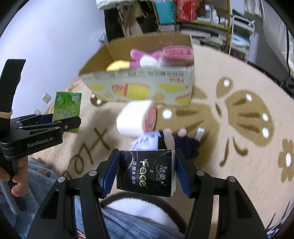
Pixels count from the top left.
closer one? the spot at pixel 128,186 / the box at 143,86 the spot at pixel 128,186
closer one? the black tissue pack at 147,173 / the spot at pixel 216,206 the black tissue pack at 147,173
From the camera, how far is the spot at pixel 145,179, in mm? around 97 mm
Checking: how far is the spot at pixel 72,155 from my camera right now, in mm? around 254 mm
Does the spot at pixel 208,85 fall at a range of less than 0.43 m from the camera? yes
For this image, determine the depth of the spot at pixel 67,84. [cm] around 101.1 cm
